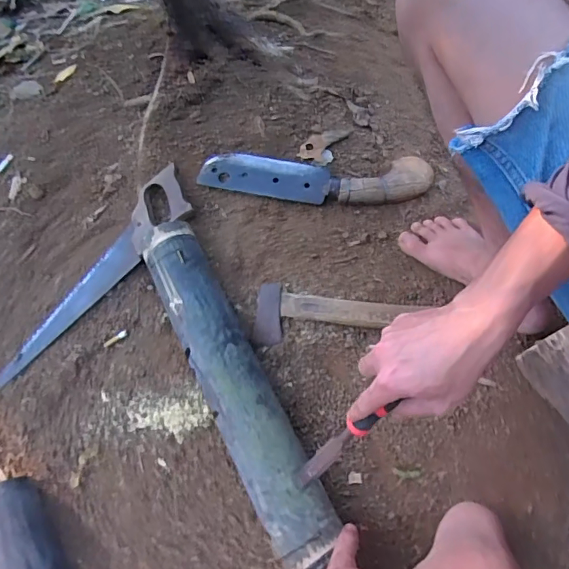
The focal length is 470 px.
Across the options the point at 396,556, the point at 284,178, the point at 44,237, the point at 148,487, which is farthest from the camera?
the point at 44,237

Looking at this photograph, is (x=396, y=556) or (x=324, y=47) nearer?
(x=396, y=556)

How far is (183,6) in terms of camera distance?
2.350 feet

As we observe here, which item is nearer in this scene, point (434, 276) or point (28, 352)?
point (434, 276)

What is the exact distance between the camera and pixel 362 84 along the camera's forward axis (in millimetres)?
818

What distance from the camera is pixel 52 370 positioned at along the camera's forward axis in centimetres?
76.5

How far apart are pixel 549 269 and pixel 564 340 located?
223 mm

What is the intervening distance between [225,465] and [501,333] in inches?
17.52

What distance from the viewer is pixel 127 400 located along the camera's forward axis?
0.72 m

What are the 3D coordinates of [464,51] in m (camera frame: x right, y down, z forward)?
(0.165, -0.213, 0.390)

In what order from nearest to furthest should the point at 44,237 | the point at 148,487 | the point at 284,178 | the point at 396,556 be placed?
1. the point at 396,556
2. the point at 148,487
3. the point at 284,178
4. the point at 44,237

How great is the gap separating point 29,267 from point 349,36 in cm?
73.0

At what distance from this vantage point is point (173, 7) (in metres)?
0.72

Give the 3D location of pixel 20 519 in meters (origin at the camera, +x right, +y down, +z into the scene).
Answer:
(-0.310, 0.273, 0.644)

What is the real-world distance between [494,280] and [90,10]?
1.12m

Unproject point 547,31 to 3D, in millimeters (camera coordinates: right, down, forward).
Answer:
(231, -221, 364)

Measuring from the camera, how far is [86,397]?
0.74 meters

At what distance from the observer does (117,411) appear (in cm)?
72.4

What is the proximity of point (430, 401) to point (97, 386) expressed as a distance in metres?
0.52

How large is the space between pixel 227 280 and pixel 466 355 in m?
0.43

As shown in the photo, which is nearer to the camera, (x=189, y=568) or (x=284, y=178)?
(x=189, y=568)

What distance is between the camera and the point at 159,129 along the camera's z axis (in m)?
0.80

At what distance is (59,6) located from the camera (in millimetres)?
1113
